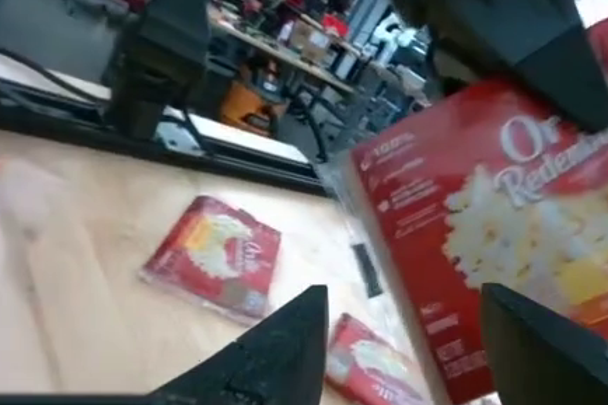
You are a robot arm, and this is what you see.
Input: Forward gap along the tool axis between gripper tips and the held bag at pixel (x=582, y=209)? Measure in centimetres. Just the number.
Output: 5.1
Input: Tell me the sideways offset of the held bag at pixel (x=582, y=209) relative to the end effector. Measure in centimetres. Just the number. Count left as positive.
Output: -6.5
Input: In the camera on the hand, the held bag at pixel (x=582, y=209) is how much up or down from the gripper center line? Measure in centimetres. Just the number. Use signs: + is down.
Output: -0.6
